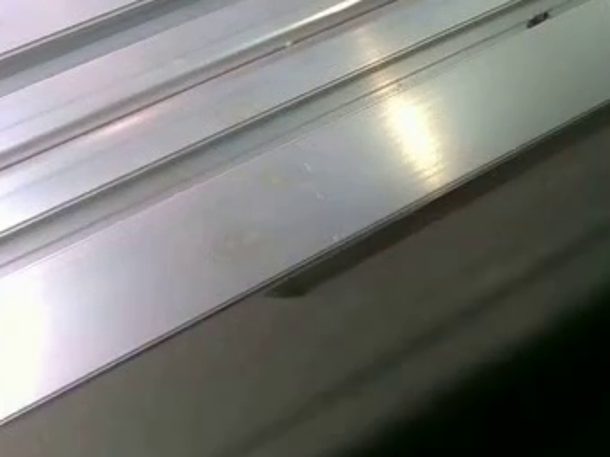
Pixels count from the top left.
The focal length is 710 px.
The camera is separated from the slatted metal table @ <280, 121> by 19.1 cm.
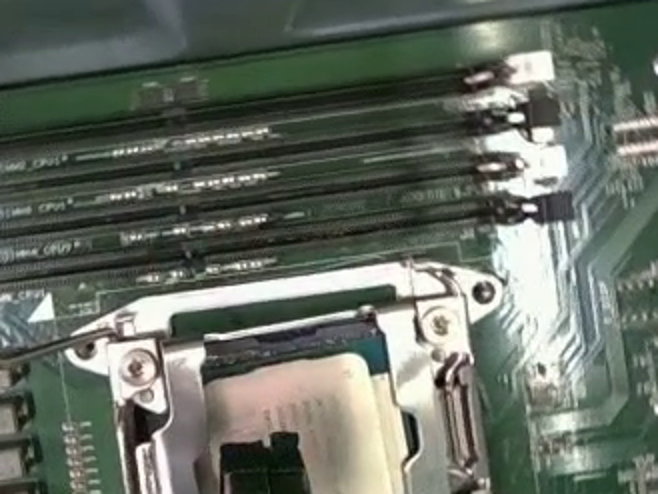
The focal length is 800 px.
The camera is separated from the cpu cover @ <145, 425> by 18.4 cm.
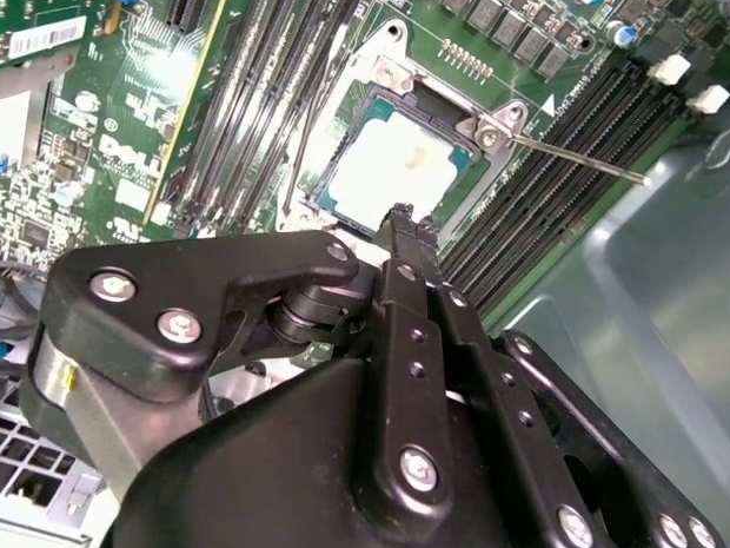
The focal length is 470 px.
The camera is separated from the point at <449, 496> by 6.1 cm.
